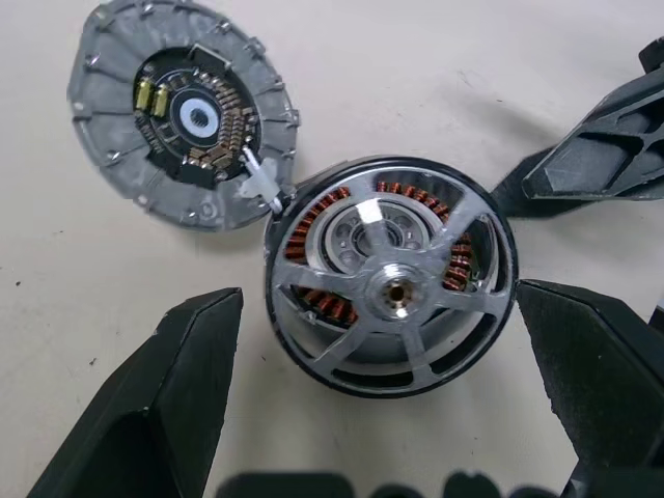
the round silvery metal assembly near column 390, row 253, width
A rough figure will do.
Around 73 millimetres.
